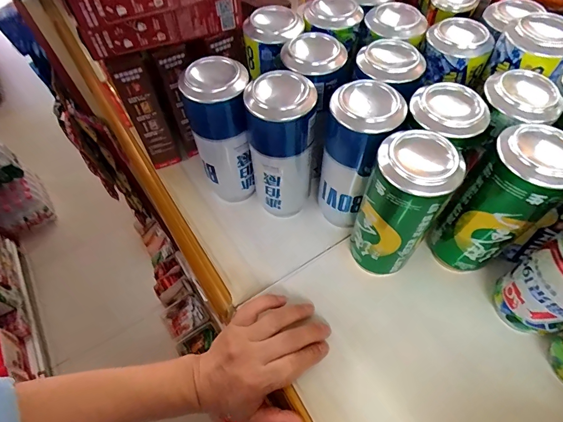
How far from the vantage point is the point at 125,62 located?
354 millimetres

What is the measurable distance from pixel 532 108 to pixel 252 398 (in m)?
0.347

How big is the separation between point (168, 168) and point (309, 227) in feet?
0.705

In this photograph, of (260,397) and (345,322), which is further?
(345,322)

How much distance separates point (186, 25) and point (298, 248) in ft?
0.877

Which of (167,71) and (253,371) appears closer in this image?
(253,371)

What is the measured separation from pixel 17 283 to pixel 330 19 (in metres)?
1.913

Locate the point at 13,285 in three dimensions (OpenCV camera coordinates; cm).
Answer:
(-124.5, 34.8, 162.6)

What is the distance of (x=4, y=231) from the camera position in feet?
6.864

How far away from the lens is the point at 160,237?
1.898 metres

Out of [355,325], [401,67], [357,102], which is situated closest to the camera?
[357,102]

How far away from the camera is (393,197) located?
0.877ft

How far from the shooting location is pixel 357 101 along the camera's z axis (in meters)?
0.294

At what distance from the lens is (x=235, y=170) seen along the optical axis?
391 mm

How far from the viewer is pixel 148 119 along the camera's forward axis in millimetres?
413

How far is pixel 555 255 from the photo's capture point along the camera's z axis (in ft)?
0.911

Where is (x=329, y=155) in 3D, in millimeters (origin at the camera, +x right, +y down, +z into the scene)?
(48, -56, 350)

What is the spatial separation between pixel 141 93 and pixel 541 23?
1.296ft

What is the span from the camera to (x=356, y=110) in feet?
0.969

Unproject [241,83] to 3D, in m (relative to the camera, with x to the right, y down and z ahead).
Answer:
(-0.036, -0.116, 0.319)

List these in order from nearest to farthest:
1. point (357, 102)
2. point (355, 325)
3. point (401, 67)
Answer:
point (357, 102) → point (401, 67) → point (355, 325)

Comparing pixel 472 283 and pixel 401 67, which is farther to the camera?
pixel 472 283

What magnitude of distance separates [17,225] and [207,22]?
7.420 feet
